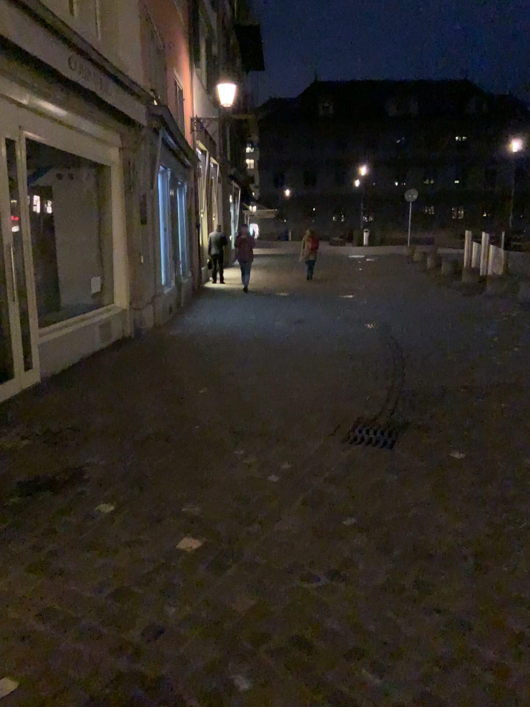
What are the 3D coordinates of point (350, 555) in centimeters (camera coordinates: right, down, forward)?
(38, 92, 258)

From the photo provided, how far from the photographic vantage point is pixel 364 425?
4.51 metres

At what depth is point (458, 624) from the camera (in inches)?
82.5

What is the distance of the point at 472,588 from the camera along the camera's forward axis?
7.62 ft

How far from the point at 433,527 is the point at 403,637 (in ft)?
3.00

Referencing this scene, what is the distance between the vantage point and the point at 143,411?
4.75 m

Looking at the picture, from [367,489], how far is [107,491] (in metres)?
1.45

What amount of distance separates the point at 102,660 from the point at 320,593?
0.84 metres

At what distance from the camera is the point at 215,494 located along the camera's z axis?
321 cm

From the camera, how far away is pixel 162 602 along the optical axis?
2.22 m

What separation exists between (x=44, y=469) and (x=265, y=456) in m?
1.37

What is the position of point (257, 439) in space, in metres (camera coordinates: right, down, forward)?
(-0.05, 0.66, 4.16)

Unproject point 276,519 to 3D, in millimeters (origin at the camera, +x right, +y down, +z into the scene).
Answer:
(61, 867, 2930)

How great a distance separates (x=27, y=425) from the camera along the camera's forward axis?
4.36m

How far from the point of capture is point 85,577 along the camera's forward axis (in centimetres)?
239

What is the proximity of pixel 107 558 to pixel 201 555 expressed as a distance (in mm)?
404

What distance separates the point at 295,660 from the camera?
189 centimetres
